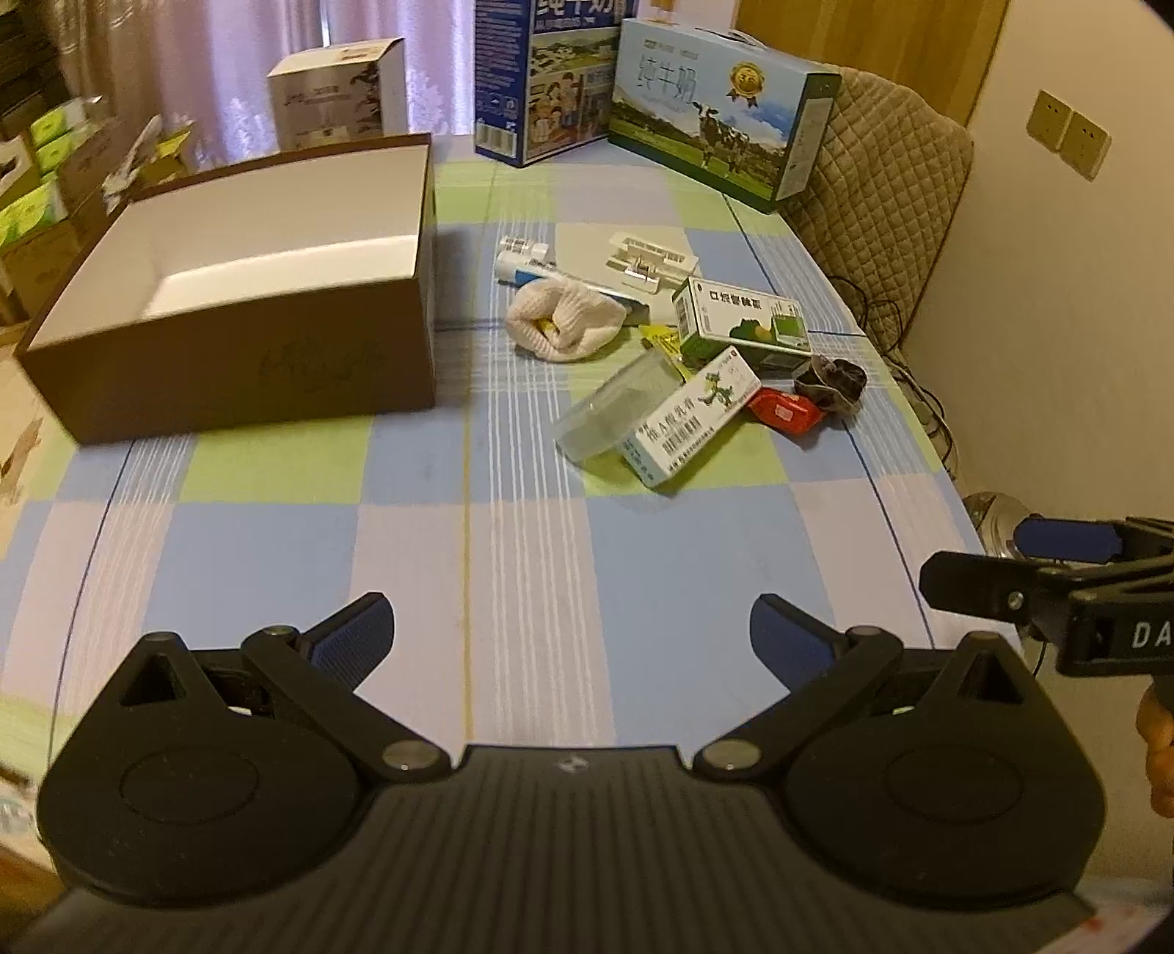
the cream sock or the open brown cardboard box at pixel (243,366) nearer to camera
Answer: open brown cardboard box
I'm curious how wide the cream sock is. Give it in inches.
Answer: 3.3
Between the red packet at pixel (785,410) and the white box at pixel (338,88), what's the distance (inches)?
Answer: 21.1
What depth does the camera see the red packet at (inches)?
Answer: 14.7
